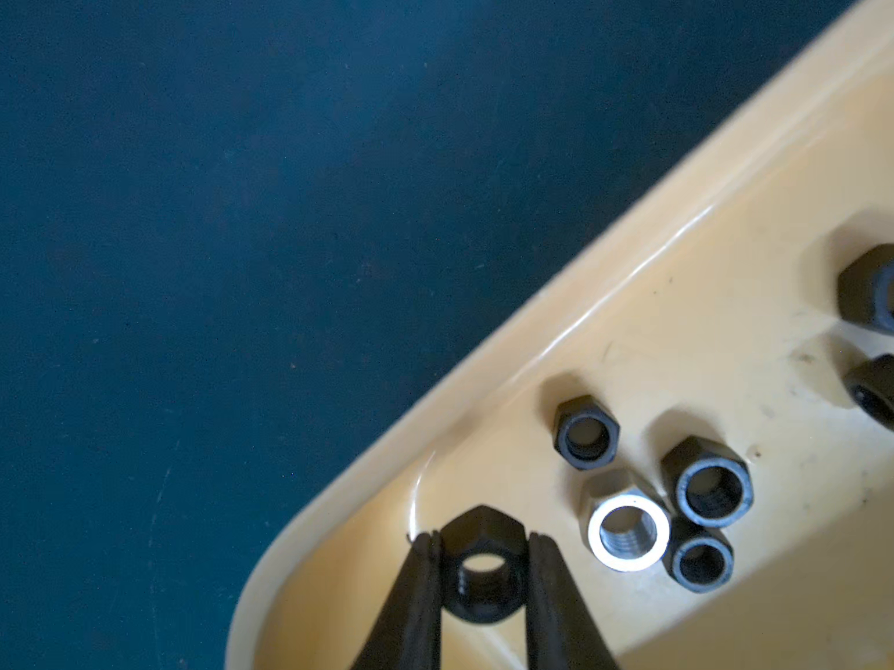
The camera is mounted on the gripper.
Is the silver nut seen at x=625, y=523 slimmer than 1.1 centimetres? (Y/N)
N
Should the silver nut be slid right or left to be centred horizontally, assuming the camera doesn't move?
left
